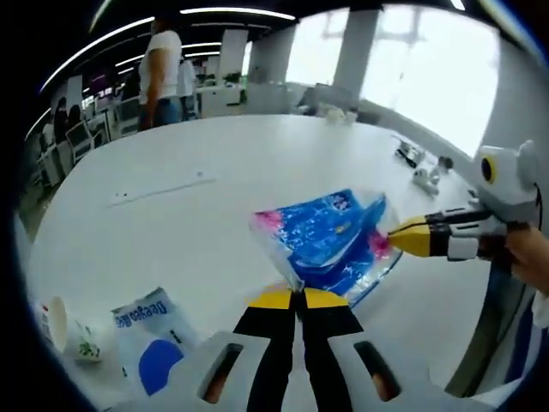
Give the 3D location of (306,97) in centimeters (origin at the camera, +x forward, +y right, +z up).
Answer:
(210.5, 19.3, 154.4)

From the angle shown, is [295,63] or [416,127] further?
[295,63]

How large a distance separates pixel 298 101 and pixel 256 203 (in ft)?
8.411

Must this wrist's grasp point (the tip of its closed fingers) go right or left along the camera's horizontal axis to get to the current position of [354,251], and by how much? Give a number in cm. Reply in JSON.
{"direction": "right", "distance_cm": 5.6}

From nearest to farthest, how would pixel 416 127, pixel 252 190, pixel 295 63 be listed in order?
pixel 252 190, pixel 416 127, pixel 295 63

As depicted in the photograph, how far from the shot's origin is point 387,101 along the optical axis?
175.3 centimetres

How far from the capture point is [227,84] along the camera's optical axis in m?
2.396

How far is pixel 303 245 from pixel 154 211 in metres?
0.300

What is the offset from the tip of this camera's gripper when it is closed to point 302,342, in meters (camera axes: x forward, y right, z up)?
(0.044, 0.014, -0.098)

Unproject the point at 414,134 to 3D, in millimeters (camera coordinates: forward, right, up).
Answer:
(1573, 1375, 873)

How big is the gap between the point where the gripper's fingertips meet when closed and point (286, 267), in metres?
0.013

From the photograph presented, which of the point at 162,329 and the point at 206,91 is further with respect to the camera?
the point at 206,91

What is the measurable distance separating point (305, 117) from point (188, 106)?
6.494 feet

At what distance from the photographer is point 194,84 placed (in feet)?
5.664

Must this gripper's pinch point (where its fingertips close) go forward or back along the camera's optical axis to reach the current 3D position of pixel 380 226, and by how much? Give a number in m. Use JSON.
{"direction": "forward", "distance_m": 0.052}

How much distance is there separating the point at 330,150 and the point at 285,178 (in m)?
0.272

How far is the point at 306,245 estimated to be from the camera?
14.1 cm

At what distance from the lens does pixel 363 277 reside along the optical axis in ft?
0.462

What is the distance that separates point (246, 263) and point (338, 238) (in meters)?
0.144

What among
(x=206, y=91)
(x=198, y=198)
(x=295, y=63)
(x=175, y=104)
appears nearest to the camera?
(x=198, y=198)

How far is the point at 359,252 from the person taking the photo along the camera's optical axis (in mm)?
152

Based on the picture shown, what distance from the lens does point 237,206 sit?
12.61 inches

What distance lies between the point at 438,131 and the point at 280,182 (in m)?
2.016

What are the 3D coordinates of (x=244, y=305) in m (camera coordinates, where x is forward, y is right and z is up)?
(0.194, -0.057, -0.112)

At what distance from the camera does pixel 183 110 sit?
1.842 m

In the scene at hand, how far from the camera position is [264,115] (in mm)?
869

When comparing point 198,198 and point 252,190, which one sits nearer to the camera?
point 198,198
